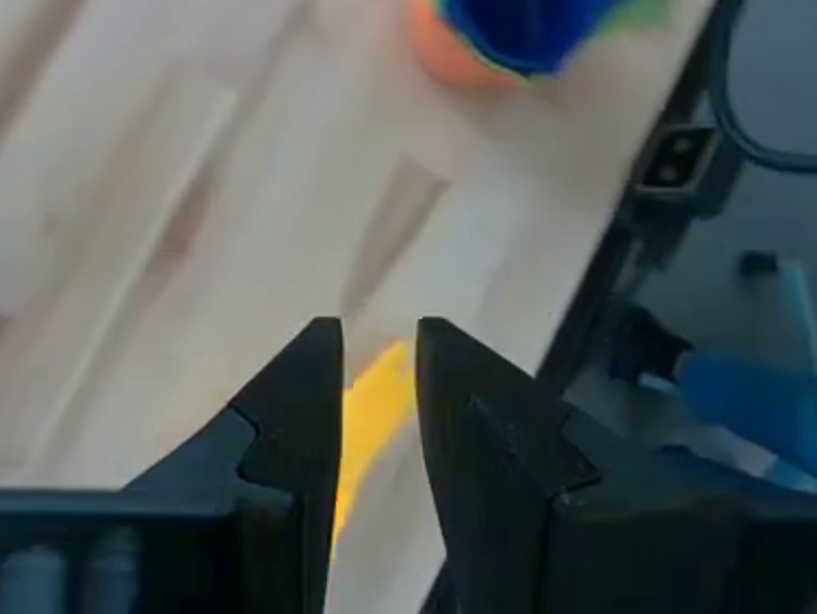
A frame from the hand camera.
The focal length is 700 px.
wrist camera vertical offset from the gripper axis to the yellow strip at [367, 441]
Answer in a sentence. In the gripper's frame, the yellow strip at [367, 441] sits relative to its pointing line, up or down, at 161 millimetres down.
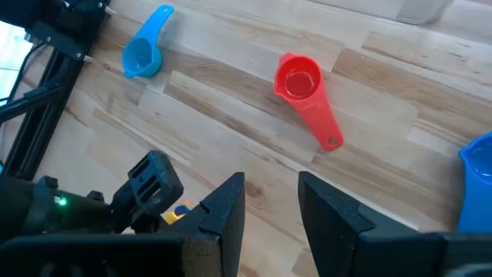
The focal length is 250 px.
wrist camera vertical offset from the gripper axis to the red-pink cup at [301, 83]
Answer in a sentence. In the gripper's frame, the red-pink cup at [301, 83] sits relative to its pointing line, up or down, at 7 millimetres up.
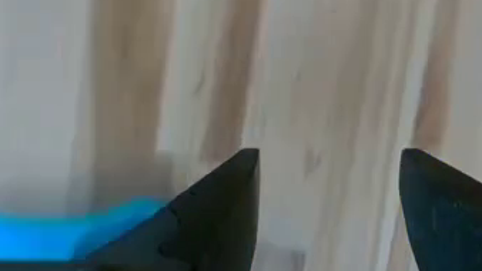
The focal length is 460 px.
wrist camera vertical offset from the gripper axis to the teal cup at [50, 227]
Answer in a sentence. In the gripper's frame, the teal cup at [50, 227] sits relative to its pointing line, up or down, at 78 millimetres down.
